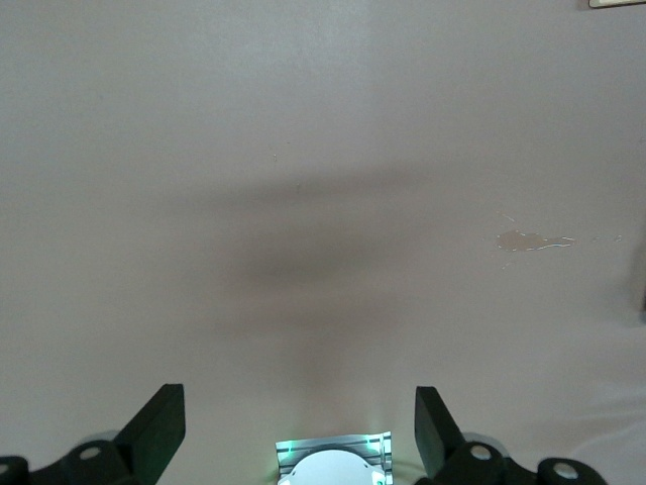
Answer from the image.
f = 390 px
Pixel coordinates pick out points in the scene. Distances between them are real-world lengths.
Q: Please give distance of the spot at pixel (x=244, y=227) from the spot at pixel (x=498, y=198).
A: 33.7cm.
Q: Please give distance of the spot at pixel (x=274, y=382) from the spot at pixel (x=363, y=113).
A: 41.3cm.
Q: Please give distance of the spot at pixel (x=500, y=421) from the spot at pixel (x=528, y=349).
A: 14.7cm.
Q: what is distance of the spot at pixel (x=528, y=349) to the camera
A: 60.5cm.
